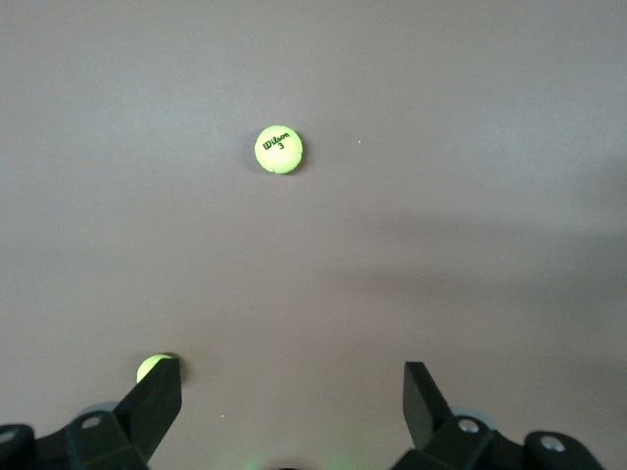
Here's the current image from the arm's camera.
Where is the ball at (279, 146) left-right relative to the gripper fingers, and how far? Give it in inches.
1.7 in to the left
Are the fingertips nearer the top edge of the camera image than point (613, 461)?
yes
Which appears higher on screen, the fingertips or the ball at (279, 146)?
the ball at (279, 146)
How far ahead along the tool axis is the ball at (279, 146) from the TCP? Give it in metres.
0.382 m
